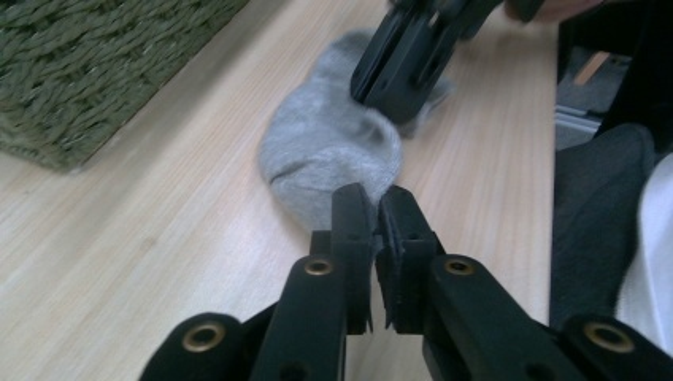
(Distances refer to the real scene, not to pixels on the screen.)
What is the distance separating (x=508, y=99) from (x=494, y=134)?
1.22 inches

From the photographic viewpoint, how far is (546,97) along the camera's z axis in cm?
19.4

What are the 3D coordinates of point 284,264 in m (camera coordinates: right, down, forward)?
(-0.020, 0.028, 0.133)

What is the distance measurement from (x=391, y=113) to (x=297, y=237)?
61 mm

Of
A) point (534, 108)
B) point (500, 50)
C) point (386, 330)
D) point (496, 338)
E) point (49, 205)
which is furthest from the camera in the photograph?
point (500, 50)

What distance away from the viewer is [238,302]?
0.124 metres

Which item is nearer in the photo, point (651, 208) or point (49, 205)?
point (49, 205)

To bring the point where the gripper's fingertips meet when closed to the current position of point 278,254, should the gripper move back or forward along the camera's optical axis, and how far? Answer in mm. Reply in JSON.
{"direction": "forward", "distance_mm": 21}

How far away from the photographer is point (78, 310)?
11.9 centimetres

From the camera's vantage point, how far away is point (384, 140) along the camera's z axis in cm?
12.8

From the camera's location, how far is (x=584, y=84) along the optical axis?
1.243 metres

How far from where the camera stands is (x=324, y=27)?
0.721 feet

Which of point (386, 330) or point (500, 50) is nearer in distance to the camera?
point (386, 330)

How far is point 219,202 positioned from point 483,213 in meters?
0.114

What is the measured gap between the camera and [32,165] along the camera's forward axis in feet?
0.495

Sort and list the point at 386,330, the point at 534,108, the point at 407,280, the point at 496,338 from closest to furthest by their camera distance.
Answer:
the point at 496,338 → the point at 407,280 → the point at 386,330 → the point at 534,108

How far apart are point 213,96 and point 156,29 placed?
3.9cm

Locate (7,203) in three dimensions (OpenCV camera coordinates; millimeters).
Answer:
(-135, 5, 140)

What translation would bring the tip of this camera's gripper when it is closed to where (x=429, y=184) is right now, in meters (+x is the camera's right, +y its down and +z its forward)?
(0.032, -0.010, 0.043)

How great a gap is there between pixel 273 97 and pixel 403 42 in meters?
0.078

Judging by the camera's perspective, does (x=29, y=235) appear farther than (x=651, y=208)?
No

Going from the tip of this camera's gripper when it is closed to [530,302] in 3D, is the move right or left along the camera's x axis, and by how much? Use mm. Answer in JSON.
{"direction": "right", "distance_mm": 64}

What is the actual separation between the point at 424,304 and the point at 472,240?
0.075 meters

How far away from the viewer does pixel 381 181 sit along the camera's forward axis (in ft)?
0.357

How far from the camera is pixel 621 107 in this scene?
0.329 meters

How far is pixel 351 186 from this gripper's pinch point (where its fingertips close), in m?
0.013

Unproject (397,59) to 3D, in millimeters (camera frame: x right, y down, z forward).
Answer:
(23, -50, 131)
